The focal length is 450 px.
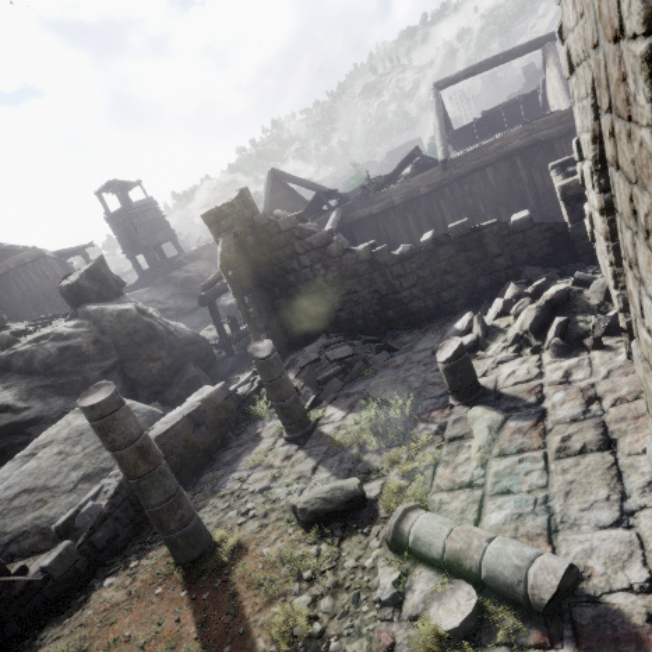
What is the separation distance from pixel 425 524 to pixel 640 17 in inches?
198

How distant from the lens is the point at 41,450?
11739 millimetres

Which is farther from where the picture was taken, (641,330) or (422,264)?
(422,264)

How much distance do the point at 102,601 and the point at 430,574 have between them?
527 centimetres

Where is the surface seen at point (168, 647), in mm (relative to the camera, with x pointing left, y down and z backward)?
(1988, 4074, -5505)

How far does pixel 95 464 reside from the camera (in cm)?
1101

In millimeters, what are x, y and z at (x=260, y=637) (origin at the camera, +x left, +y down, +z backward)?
(764, 3673, -5077)

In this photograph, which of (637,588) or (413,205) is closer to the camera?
(637,588)

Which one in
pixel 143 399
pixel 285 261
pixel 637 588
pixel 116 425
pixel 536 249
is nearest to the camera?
pixel 637 588

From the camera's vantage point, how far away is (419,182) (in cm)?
1796

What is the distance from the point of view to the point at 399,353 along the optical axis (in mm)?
11916

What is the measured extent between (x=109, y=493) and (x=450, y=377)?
688 cm

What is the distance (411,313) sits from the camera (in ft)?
44.5

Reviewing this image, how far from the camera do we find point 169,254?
7856 centimetres

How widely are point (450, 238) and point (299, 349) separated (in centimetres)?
603

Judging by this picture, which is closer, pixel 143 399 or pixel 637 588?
pixel 637 588

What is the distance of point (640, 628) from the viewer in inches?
141

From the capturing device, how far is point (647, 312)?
2890 mm

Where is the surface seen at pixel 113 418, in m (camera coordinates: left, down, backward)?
(2.86, 1.26, -6.14)

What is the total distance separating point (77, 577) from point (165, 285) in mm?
31533

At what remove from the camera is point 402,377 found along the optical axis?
34.4ft

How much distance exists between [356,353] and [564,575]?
28.7ft

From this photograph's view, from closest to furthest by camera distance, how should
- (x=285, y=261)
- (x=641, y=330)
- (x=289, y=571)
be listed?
(x=641, y=330)
(x=289, y=571)
(x=285, y=261)
